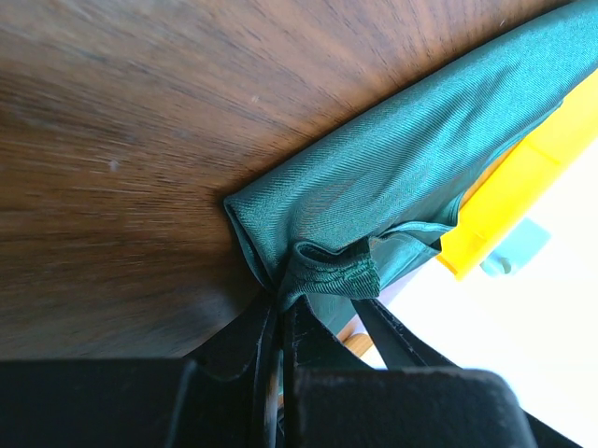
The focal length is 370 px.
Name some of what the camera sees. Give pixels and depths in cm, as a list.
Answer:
- napkin (392,178): 13.0 cm

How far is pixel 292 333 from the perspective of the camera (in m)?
0.09

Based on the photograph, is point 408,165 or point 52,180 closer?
point 52,180

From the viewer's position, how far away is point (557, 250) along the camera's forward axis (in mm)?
680

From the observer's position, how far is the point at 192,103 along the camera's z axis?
6.1cm

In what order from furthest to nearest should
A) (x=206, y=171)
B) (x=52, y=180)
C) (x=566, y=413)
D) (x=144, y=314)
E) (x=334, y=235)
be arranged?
(x=566, y=413)
(x=334, y=235)
(x=144, y=314)
(x=206, y=171)
(x=52, y=180)

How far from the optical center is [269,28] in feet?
0.20

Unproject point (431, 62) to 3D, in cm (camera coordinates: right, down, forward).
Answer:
(4.0, -5.3, 11.5)

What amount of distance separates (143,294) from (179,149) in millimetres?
42

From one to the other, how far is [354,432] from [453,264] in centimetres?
48.7

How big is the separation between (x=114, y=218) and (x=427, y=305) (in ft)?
2.65

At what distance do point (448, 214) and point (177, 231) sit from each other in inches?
9.81

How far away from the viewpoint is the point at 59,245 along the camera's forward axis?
0.06 meters

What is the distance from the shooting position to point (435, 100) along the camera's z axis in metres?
0.12

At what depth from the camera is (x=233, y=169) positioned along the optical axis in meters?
0.08

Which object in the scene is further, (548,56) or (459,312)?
(459,312)

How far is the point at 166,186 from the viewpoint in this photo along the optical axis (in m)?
0.07

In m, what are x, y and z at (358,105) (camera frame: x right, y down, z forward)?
(0.015, -0.034, 0.101)
